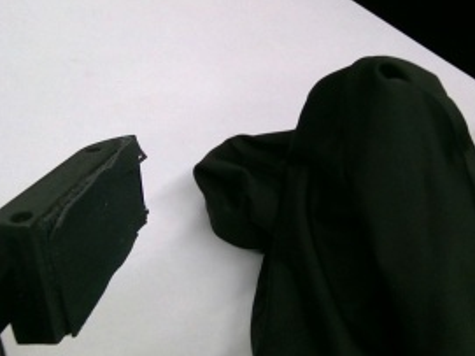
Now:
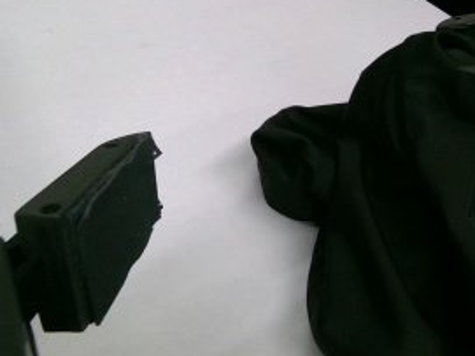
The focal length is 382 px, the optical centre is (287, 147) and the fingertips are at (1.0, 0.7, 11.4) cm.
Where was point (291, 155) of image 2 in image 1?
[234, 185]
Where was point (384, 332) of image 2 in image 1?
out of view
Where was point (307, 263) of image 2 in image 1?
[252, 292]
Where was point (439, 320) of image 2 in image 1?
[373, 342]
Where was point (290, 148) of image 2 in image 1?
[231, 179]
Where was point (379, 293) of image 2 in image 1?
[317, 320]
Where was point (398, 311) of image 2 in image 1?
[334, 337]
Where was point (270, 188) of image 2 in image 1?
[215, 218]
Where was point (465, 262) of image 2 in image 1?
[392, 287]
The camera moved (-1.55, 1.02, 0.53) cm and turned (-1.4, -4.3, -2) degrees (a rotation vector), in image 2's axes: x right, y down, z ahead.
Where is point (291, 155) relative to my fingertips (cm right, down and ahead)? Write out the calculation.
Same point in image 1: (234, 185)
Lens distortion: small
Corrected for the turn = (234, 185) rotated by (1.4, 4.3, 2) degrees = (262, 174)
Shift in x = 262 − 291 = -29 px
Pixels from centre = 262 − 287 = -25 px
Depth = (focal length × move right − pixels from centre × move ahead) / shift = (382 × (-1.55) − (-25) × 0.53) / (-29) = (-592.1 − (-13.25)) / (-29) = -578.85 / (-29) = 20.0 cm
Right of the camera = (x − centre x) × depth / focal length = (291 − 287) × 20.0 / 382 = 0.2 cm
Down from the camera = (y − centre y) × depth / focal length = (155 − 147) × 20.0 / 382 = 0.4 cm
From the fingertips = (right, down, depth) − fingertips = (0.2, 0.4, 20.0) − (1.0, 0.7, 11.4) = (-0.8, -0.3, 8.6) cm
Between the fingers? no
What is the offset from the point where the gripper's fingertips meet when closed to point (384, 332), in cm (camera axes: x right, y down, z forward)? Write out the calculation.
Same point in image 1: out of view, so can't triangulate
Depth by eye ≈ 15.6 cm
Right of the camera = (x − centre x) × depth / focal length = (384 − 287) × 15.6 / 382 = 4.0 cm
Down from the camera = (y − centre y) × depth / focal length = (332 − 147) × 15.6 / 382 = 7.6 cm
From the fingertips = (right, down, depth) − fingertips = (4.0, 7.6, 15.6) − (1.0, 0.7, 11.4) = (3.0, 6.9, 4.2) cm
Between the fingers? no
